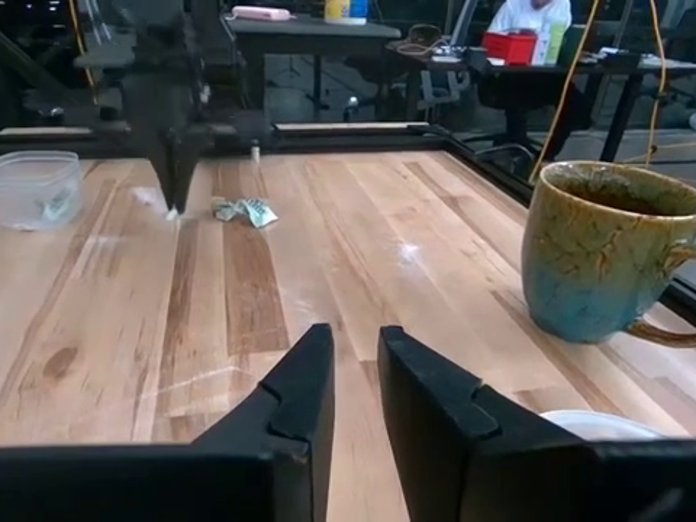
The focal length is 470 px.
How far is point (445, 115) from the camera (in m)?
3.03
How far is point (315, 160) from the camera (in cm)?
70.4
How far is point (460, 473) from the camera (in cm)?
6.2
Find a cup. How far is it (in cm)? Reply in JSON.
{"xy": [616, 216], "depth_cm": 27.6}
